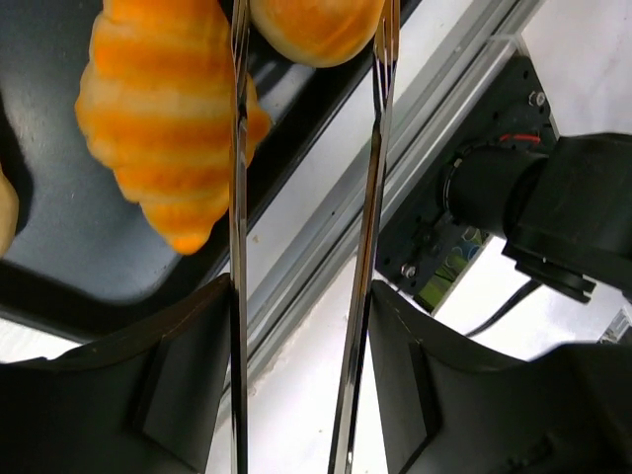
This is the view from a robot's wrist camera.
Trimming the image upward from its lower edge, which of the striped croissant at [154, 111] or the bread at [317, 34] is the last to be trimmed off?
the bread

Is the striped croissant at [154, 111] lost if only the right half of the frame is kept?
yes

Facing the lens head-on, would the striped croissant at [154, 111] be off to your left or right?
right

